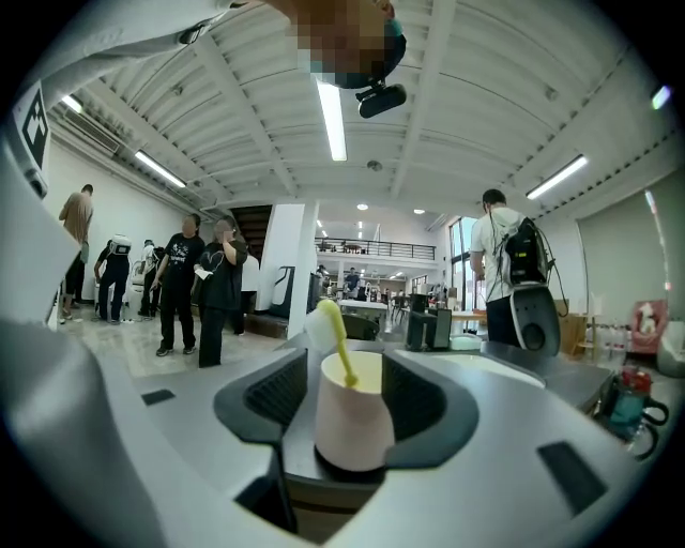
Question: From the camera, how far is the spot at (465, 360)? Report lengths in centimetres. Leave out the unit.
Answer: 30.5

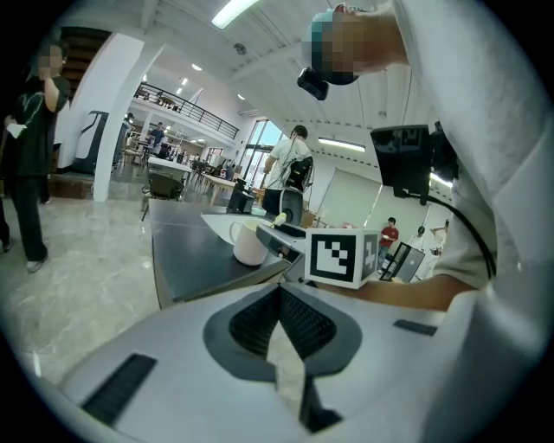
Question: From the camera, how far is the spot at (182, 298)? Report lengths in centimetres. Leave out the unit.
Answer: 16.1

